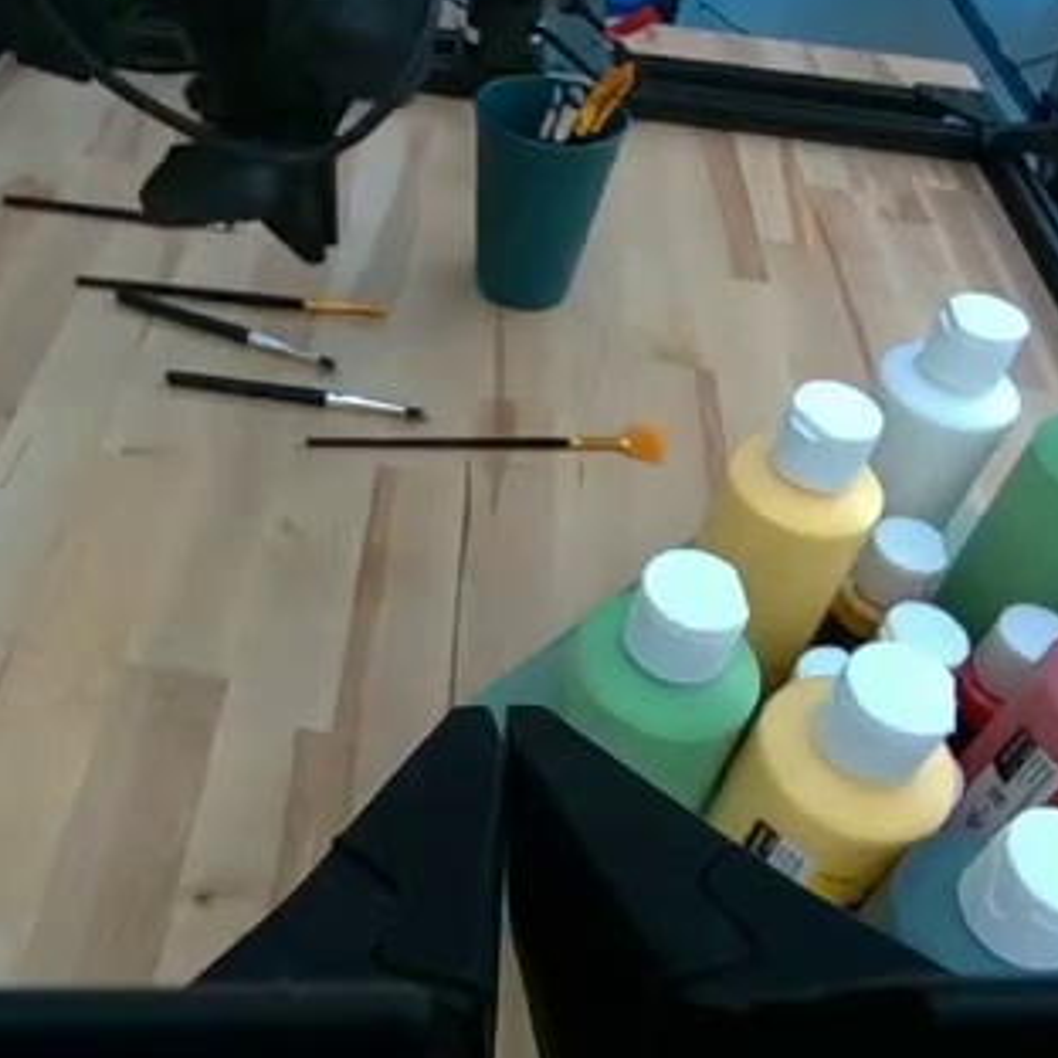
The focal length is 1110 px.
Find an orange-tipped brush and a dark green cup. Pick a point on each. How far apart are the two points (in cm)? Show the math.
Orange-tipped brush: at (639, 442), depth ≈ 55.8 cm
Dark green cup: at (540, 178), depth ≈ 56.4 cm
Offset in the image plane ≈ 14.5 cm
Depth offset = 56.4 - 55.8 = 0.6 cm
Straight-line distance = √(offset in the image plane² + depth offset²) = √(14.5² + 0.6²) = 14.5 cm
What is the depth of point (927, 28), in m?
3.313
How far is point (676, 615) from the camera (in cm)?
26.2
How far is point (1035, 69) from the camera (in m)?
3.098
